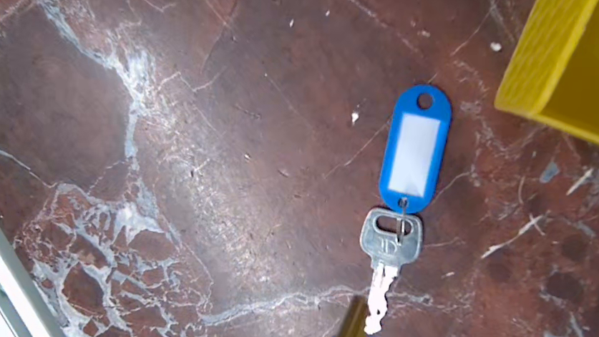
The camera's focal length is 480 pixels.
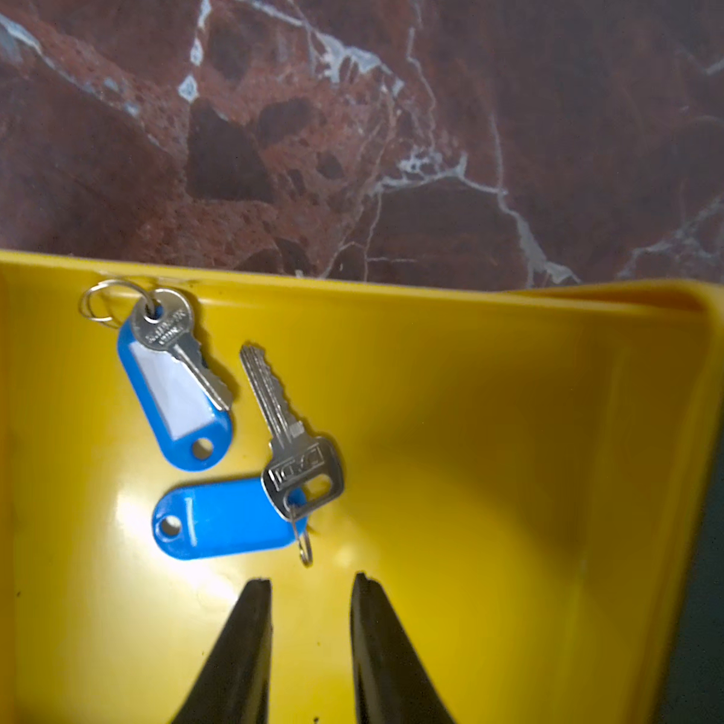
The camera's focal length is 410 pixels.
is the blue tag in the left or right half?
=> left
